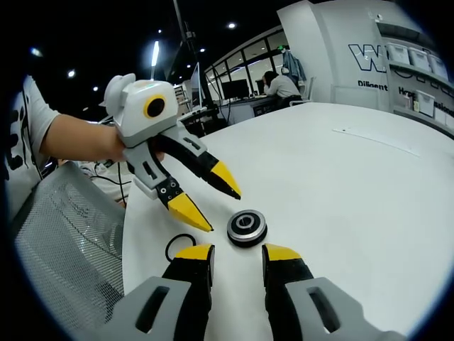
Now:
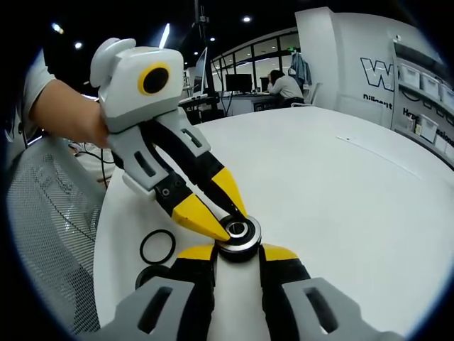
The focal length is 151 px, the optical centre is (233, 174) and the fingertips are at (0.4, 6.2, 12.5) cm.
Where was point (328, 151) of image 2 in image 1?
[324, 145]
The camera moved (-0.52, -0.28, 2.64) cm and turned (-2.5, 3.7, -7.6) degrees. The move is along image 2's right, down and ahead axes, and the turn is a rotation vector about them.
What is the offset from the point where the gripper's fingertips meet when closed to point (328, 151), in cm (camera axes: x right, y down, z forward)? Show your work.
Same point in image 1: (324, 145)
Lens distortion: too large to triangulate
Estimated depth ~ 27.0 cm
Right of the camera ~ 19.9 cm
Down from the camera ~ -4.8 cm
Offset = (right, down, depth) - fingertips = (19.9, -4.8, 27.0) - (0.4, 6.2, 12.5) = (19.5, -11.0, 14.5) cm
If I closed now, would that point be between the fingertips? no
